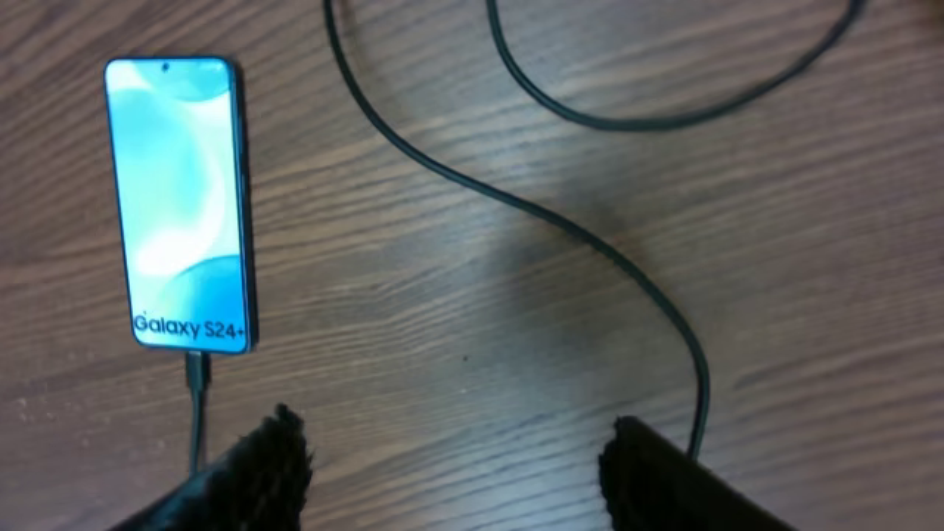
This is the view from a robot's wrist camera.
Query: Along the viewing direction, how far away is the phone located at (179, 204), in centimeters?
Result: 25.4 cm
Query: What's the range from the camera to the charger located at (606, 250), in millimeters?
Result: 229 mm
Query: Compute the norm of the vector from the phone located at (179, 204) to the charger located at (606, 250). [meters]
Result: 0.223 m
